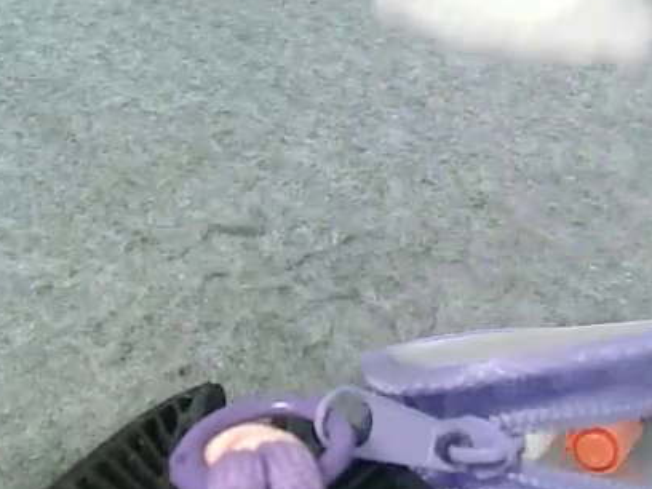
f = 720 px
- Which is the closer of the two, the spot at (328,29) or the spot at (171,486)?
- The spot at (171,486) is nearer.
- What's the spatial distance between the spot at (328,29) and the spot at (15,119)? Use millimetres.
- The distance is about 211 mm.
- In this image, which is closer: the spot at (15,119) or the spot at (355,366)?
- That would be the spot at (355,366).
- Guess how far the spot at (400,120) is from the lens. Use millimetres.
- The spot at (400,120) sits about 427 mm away.
